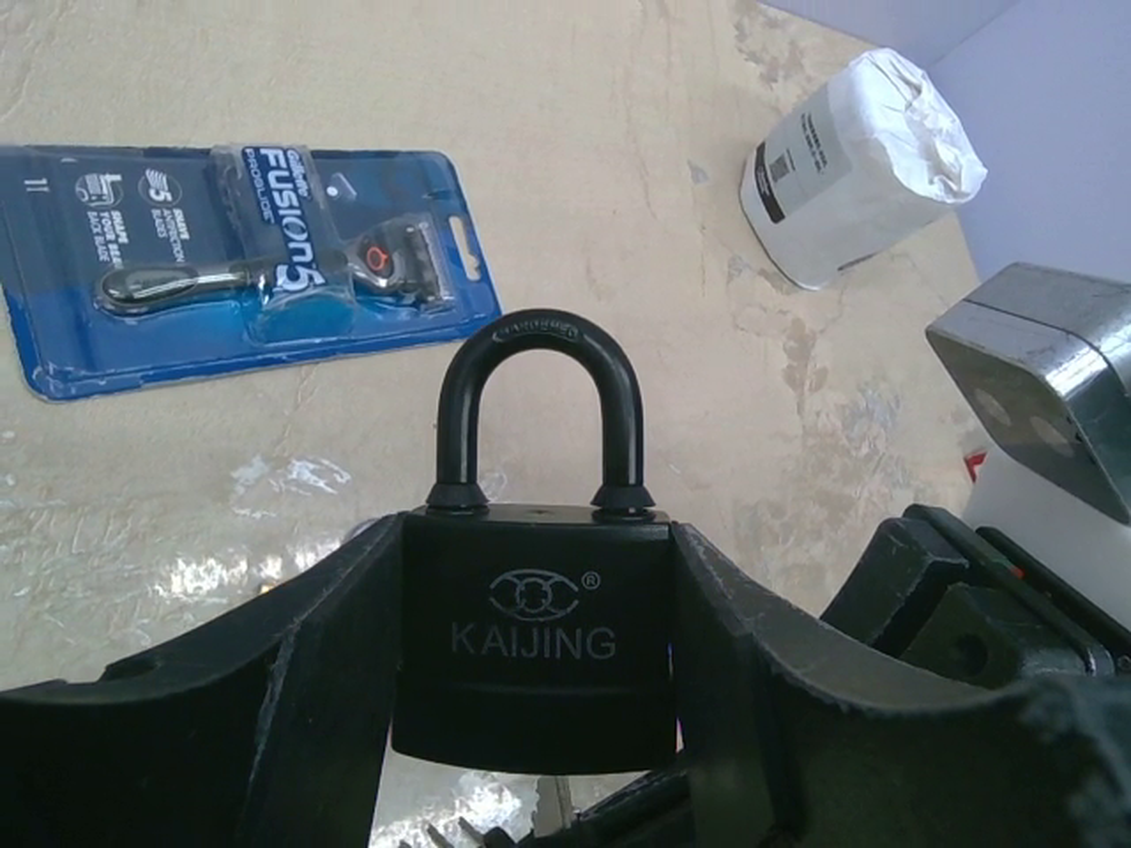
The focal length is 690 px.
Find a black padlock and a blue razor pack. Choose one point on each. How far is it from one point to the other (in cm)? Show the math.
Black padlock: pixel (536, 635), depth ≈ 12.5 cm
Blue razor pack: pixel (159, 264), depth ≈ 26.8 cm
Offset in the image plane ≈ 18.7 cm
Depth offset = 26.8 - 12.5 = 14.3 cm
Straight-line distance = √(offset in the image plane² + depth offset²) = √(18.7² + 14.3²) = 23.5 cm
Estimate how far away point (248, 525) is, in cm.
26.9
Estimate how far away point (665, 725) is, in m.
0.124
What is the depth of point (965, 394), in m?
0.150
